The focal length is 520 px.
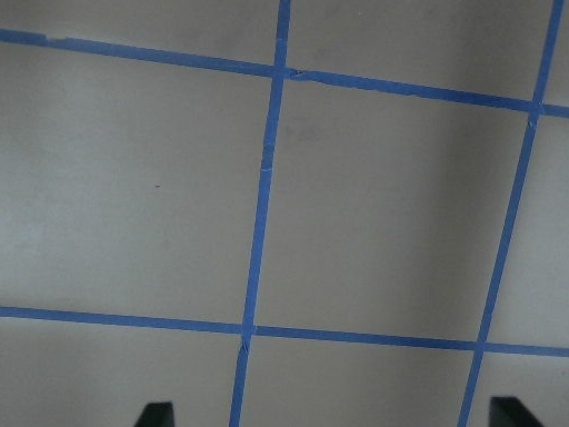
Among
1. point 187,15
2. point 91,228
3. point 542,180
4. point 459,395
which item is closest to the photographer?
point 187,15

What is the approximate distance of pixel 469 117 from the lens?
1.546ft

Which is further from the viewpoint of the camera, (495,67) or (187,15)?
(495,67)

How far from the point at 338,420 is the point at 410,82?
0.34m

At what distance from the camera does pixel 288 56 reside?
44.5 cm

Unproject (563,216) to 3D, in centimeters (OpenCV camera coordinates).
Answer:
(27.2, 0.3, 50.1)

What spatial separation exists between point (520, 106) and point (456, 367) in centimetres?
26.5

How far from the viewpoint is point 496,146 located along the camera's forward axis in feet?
1.57

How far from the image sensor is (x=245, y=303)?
489 mm

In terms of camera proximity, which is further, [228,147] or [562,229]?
[562,229]

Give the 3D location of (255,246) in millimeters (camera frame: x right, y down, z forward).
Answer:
(-27, 30, 478)

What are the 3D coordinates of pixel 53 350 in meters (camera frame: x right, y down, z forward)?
(-0.215, 0.128, 0.481)

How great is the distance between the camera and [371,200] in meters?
0.48

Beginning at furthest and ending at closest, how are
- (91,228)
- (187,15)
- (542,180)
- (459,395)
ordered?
(459,395) → (542,180) → (91,228) → (187,15)

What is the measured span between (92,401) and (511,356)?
0.42 m

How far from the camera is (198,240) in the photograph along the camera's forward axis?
0.47m

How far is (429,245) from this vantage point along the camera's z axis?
19.44 inches

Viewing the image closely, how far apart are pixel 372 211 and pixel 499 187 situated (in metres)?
0.12

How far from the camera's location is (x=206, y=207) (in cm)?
46.6

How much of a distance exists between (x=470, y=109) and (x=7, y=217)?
42.2 centimetres

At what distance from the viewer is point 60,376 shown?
487mm

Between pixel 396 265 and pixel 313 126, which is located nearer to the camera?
pixel 313 126

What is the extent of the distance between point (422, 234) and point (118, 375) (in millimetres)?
320
